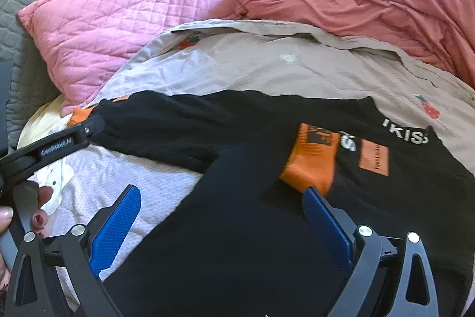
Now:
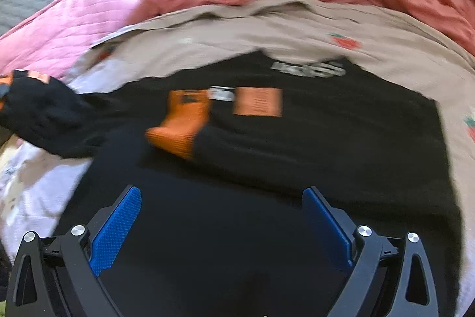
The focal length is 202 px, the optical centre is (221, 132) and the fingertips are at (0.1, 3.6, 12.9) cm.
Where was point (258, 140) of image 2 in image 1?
[374, 196]
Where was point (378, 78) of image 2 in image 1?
[449, 154]
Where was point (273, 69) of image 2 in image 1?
[384, 126]
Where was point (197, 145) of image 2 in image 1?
[333, 194]
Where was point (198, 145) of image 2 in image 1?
[334, 194]
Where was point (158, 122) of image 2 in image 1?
[286, 155]
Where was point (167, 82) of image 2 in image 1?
[280, 106]
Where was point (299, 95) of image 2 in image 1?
[399, 157]
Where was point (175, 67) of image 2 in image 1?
[281, 88]
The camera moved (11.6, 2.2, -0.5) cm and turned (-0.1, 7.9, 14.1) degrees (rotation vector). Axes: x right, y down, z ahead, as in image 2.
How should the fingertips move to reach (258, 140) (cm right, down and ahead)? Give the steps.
Same point in image 1: (374, 196)
Lens distortion: too large to triangulate
Depth by eye: about 18.8 cm
Right of the camera = (x - centre x) * depth / focal length = (258 - 221) * 18.8 / 202 = 3.4 cm
Down from the camera = (y - centre y) * depth / focal length = (140 - 132) * 18.8 / 202 = 0.7 cm
From the fingertips = (right, down, depth) - fingertips = (3.4, 0.7, 18.8) - (0.1, 3.6, 12.9) = (3.3, -2.9, 5.9) cm
Between the fingers? no
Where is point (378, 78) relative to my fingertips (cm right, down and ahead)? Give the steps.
Same point in image 1: (449, 154)
Lens distortion: too large to triangulate
Depth by eye: about 20.3 cm
Right of the camera: about 21.1 cm
Down from the camera: about -7.3 cm
From the fingertips = (right, down, depth) - fingertips = (21.1, -7.3, 20.3) - (0.1, 3.6, 12.9) = (21.0, -10.9, 7.4) cm
Between the fingers? no
